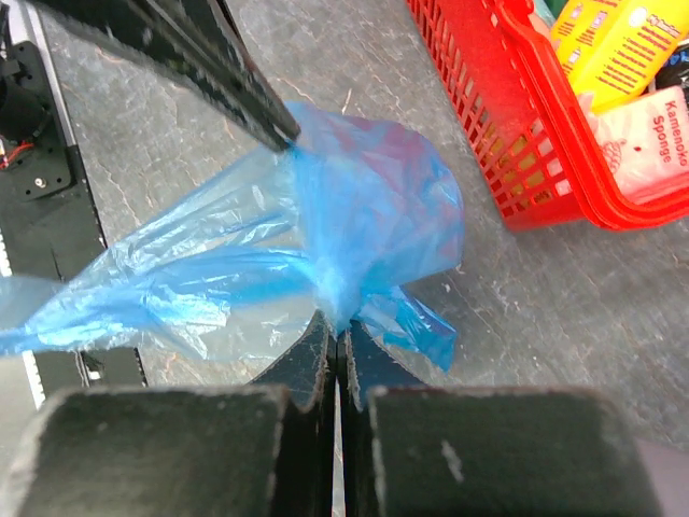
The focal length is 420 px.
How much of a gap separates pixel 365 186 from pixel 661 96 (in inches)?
13.29

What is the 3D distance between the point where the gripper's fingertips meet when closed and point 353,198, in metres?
0.04

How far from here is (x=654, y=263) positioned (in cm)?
45.1

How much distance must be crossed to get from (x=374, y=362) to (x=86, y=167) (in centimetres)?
54.0

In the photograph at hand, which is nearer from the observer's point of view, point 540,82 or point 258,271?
point 258,271

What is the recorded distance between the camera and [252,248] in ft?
0.47

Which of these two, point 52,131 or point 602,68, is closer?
point 602,68

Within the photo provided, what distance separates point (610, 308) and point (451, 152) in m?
0.24

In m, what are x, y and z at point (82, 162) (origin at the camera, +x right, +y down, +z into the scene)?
(-0.318, -0.119, 0.510)

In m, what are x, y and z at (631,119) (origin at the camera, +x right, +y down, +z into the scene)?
(0.236, -0.115, 0.341)

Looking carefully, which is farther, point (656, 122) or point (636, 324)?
point (636, 324)

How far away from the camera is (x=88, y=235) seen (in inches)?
19.49

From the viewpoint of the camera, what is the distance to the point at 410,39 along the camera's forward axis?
49.7 centimetres

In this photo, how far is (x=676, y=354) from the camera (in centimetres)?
43.9

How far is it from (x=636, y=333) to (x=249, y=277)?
1.518 ft

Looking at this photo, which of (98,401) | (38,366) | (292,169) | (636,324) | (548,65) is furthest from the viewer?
(38,366)

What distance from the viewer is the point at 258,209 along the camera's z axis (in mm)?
140

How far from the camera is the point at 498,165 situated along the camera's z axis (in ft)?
1.31

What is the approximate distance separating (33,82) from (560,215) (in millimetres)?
608

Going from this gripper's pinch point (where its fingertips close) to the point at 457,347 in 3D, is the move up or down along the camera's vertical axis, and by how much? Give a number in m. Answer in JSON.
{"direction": "down", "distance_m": 0.076}

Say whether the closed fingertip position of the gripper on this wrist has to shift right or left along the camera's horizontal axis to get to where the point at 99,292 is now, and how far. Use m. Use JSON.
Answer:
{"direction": "left", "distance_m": 0.079}

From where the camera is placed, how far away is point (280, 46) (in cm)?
50.7

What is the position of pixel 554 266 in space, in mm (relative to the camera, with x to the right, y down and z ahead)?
(231, 7, 457)

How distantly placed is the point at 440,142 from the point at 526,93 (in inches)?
7.76

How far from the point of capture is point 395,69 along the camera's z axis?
494mm

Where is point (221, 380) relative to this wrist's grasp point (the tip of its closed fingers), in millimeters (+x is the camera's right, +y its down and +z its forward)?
(-133, 116, 317)

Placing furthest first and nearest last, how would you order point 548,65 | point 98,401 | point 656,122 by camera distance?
point 656,122 → point 548,65 → point 98,401
